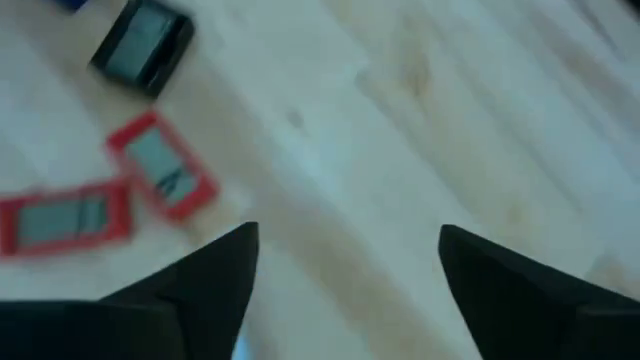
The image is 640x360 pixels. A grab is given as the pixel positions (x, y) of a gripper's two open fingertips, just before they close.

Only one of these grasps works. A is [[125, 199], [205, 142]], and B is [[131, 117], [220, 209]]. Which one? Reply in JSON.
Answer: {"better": "B", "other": "blocked"}

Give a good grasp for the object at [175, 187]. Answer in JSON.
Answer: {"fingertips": [[134, 111], [197, 230]]}

